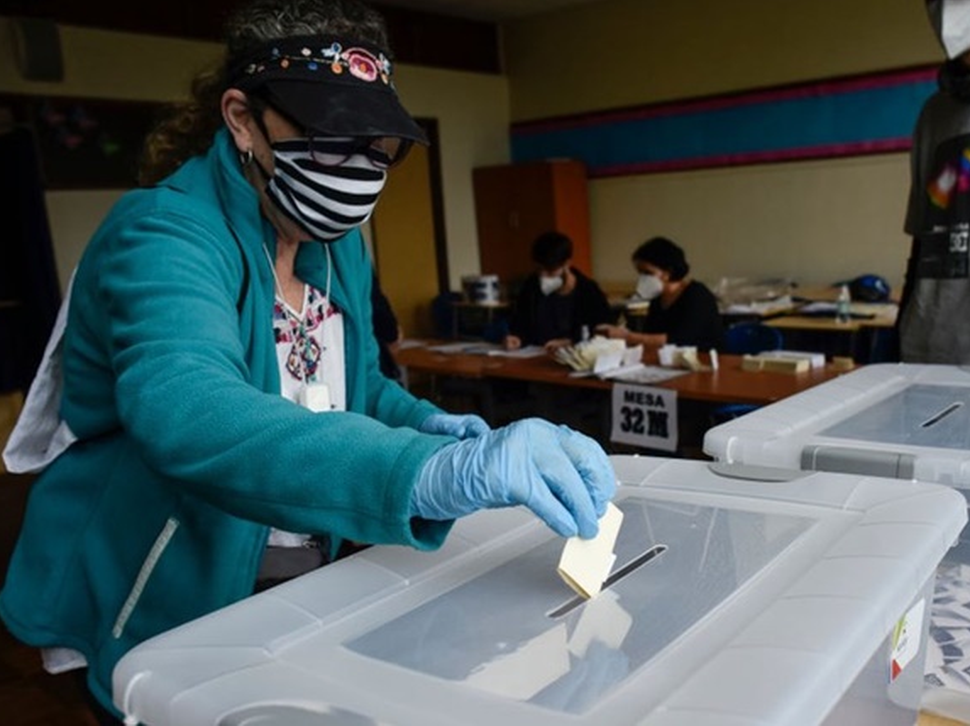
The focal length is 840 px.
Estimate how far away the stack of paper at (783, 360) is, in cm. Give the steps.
Edges: (742, 358), (825, 364)
Actual span ~ 31.6 cm
Apparent span = sqrt((825 - 742)**2 + (364 - 358)**2) = 83 px
Depth = focal length * actual span / apparent span = 840 * 31.6 / 83 = 319.8 cm
